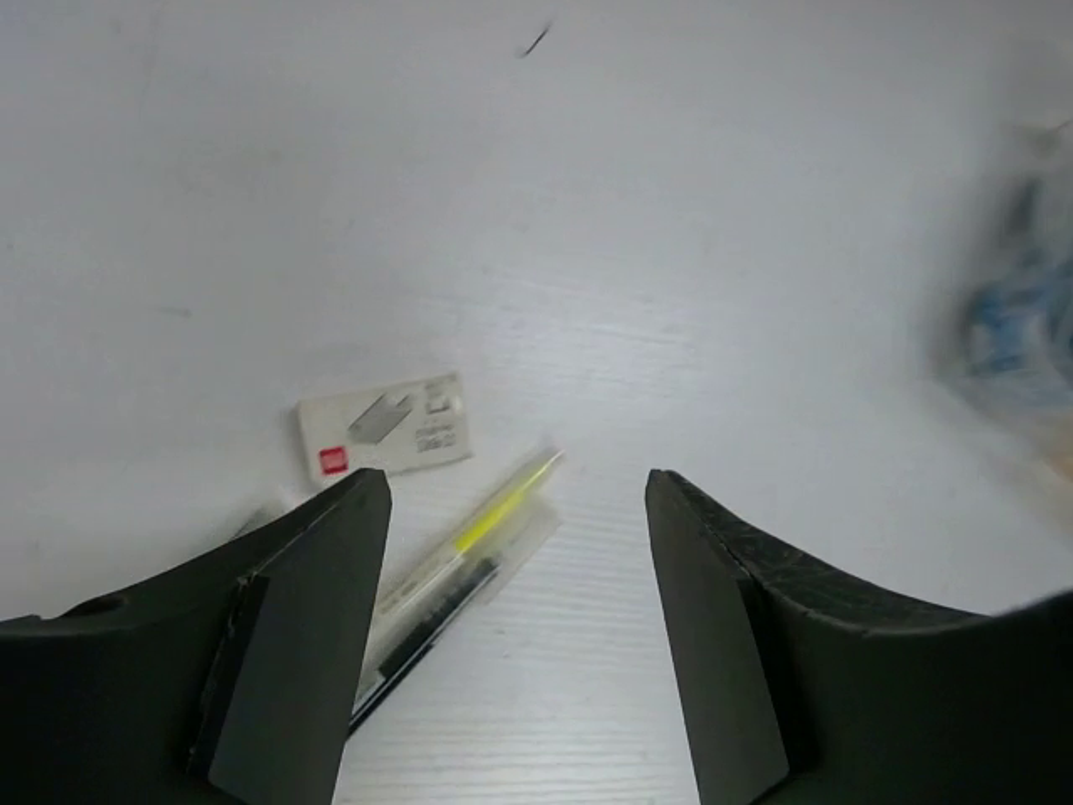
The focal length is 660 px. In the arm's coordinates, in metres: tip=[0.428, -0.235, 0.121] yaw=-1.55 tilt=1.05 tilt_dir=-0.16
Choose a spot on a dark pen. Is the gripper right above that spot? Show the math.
Dark pen: pixel (423, 624)
Where the gripper would land: (449, 489)
Error right in the image ≈ -0.009 m
Error up in the image ≈ -0.048 m
Image right, in the arm's axes = (cos(yaw), sin(yaw)) = (cos(-1.55), sin(-1.55)) = (0.021, -1.000)
Image up, in the arm's axes = (-sin(yaw), cos(yaw)) = (1.000, 0.021)
Move = error right × image right + error up × image up = -0.009 × (0.021, -1.000) + (-0.048) × (1.000, 0.021) = (-0.048, 0.008) m
Goal = tip + move = (0.428, -0.235) + (-0.048, 0.008) = (0.380, -0.227) m
Distance to move = √((-0.048)² + 0.008²) = 0.049 m
Lined up (within 0.02 m)? 0.049 ≥ 0.02, so no
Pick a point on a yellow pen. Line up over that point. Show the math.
Yellow pen: pixel (490, 522)
Where the gripper would land: (449, 489)
Error right in the image ≈ 0.015 m
Error up in the image ≈ -0.012 m
Image right, in the arm's axes = (cos(yaw), sin(yaw)) = (cos(-1.55), sin(-1.55)) = (0.021, -1.000)
Image up, in the arm's axes = (-sin(yaw), cos(yaw)) = (1.000, 0.021)
Move = error right × image right + error up × image up = 0.015 × (0.021, -1.000) + (-0.012) × (1.000, 0.021) = (-0.012, -0.015) m
Goal = tip + move = (0.428, -0.235) + (-0.012, -0.015) = (0.416, -0.250) m
Distance to move = √((-0.012)² + (-0.015)²) = 0.019 m
Lined up before the move (within 0.02 m)? 0.019 < 0.02, so yes
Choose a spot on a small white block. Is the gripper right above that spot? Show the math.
Small white block: pixel (386, 430)
Where the gripper would land: (449, 489)
Error right in the image ≈ -0.025 m
Error up in the image ≈ 0.020 m
Image right, in the arm's axes = (cos(yaw), sin(yaw)) = (cos(-1.55), sin(-1.55)) = (0.021, -1.000)
Image up, in the arm's axes = (-sin(yaw), cos(yaw)) = (1.000, 0.021)
Move = error right × image right + error up × image up = -0.025 × (0.021, -1.000) + 0.020 × (1.000, 0.021) = (0.019, 0.025) m
Goal = tip + move = (0.428, -0.235) + (0.019, 0.025) = (0.447, -0.210) m
Distance to move = √(0.019² + 0.025²) = 0.031 m
Lined up (within 0.02 m)? 0.031 ≥ 0.02, so no
